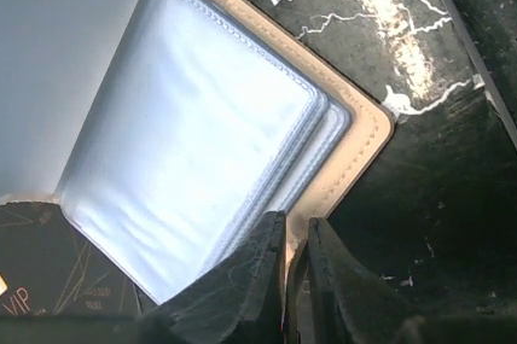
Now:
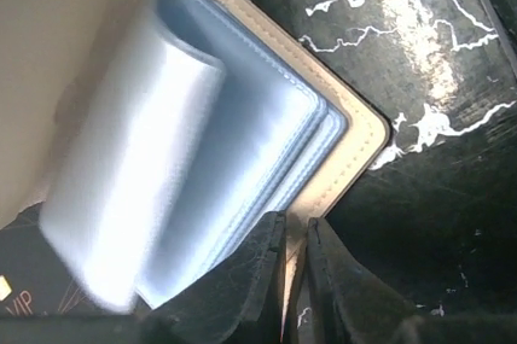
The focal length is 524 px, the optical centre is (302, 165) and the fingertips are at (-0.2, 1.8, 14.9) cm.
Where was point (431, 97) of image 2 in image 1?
[392, 78]
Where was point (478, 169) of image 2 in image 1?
[439, 145]
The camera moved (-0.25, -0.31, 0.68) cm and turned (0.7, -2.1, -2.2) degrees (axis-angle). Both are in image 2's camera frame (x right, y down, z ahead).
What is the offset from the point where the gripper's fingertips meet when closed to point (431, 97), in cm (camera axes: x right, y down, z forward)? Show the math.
Same point in image 1: (392, 78)
Lens distortion: small
Corrected for the turn = (392, 78) rotated by (-0.7, 2.1, 2.2) degrees = (415, 88)
Disparity in x = 415 − 431 = -16 px
Pixels from centre = 415 − 302 = 113 px
Depth = (focal length × move right − pixels from centre × move ahead) ÷ disparity = (524 × (-0.25) − 113 × 0.68) ÷ (-16) = (-131 − 76.84) ÷ (-16) = -207.84 ÷ (-16) = 13.0 cm
Right of the camera = (x − centre x) × depth ÷ focal length = (431 − 302) × 13.0 ÷ 524 = 3.2 cm
Down from the camera = (y − centre y) × depth ÷ focal length = (97 − 165) × 13.0 ÷ 524 = -1.7 cm
From the fingertips = (right, down, depth) − fingertips = (3.2, -1.7, 13.0) − (-0.2, 1.8, 14.9) = (3.4, -3.5, -1.9) cm
Between the fingers? no
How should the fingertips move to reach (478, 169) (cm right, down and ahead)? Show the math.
Same point in image 1: (439, 145)
Lens distortion: small
Corrected for the turn = (439, 145) rotated by (-0.7, 2.1, 2.2) degrees = (460, 157)
Disparity in x = 460 − 478 = -18 px
Pixels from centre = 460 − 302 = 158 px
Depth = (focal length × move right − pixels from centre × move ahead) ÷ disparity = (524 × (-0.25) − 158 × 0.68) ÷ (-18) = (-131 − 107.44) ÷ (-18) = -238.44 ÷ (-18) = 13.2 cm
Right of the camera = (x − centre x) × depth ÷ focal length = (478 − 302) × 13.2 ÷ 524 = 4.4 cm
Down from the camera = (y − centre y) × depth ÷ focal length = (169 − 165) × 13.2 ÷ 524 = 0.1 cm
From the fingertips = (right, down, depth) − fingertips = (4.4, 0.1, 13.2) − (-0.2, 1.8, 14.9) = (4.6, -1.7, -1.7) cm
Between the fingers? no
